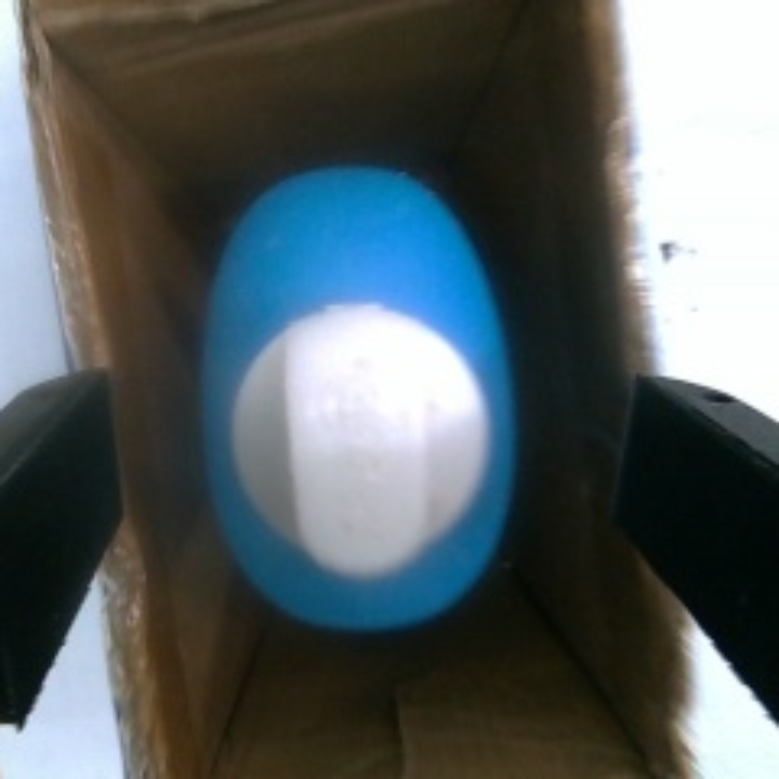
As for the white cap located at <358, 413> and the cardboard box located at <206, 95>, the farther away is the cardboard box.
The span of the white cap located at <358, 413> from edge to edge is 32 millimeters.
